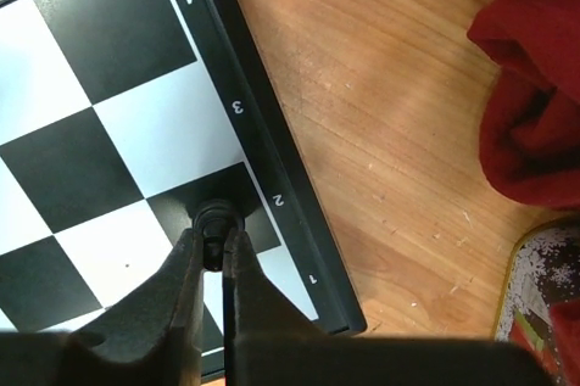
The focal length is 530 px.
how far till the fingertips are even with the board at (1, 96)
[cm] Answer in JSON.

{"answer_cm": 2.4}

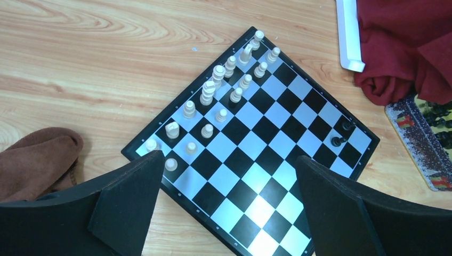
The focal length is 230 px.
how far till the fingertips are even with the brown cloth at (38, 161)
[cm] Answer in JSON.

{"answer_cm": 5.1}

